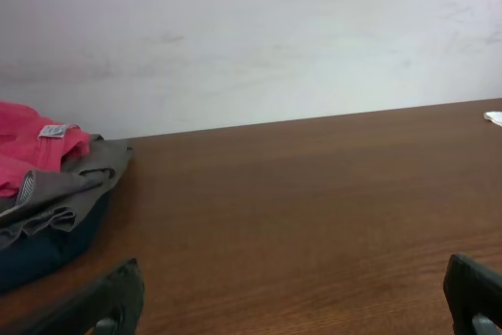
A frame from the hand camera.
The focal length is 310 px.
Would you need to slide right to line up with the white care label? Format: JSON
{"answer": false}
How far is the white care label in front of your fingers, counting only the gripper's forward direction? [millimeters] Format: JSON
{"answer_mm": 281}
